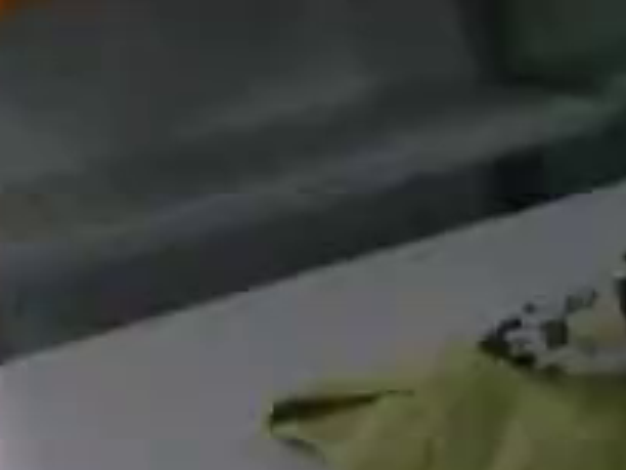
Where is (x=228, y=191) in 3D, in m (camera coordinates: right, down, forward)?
(-0.108, -0.052, 1.284)

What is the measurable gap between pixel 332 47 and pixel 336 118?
0.470 ft

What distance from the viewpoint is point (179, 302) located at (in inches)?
63.59

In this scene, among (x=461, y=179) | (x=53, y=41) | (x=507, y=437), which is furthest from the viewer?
(x=461, y=179)

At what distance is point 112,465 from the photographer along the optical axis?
0.502m

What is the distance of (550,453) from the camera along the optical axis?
416 millimetres

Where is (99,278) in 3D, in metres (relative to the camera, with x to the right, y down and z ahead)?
(-0.333, 0.068, 1.559)

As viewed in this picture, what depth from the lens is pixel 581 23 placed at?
1.626m

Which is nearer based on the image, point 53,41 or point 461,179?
point 53,41

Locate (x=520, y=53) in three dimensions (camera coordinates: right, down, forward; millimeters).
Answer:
(332, -289, 1696)

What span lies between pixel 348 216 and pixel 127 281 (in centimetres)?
38.0

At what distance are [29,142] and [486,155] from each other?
67.2 centimetres

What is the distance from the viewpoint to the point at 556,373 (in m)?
0.454

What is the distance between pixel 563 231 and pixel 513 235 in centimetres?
3.4

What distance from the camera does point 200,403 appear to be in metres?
0.554

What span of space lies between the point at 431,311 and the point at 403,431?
7.04 inches

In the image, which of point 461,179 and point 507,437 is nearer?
point 507,437

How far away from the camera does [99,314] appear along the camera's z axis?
157.3 centimetres

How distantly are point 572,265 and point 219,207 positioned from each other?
2.113 ft

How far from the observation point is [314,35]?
1.650 m

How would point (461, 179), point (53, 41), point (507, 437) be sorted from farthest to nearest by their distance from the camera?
point (461, 179)
point (53, 41)
point (507, 437)

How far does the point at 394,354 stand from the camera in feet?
1.892
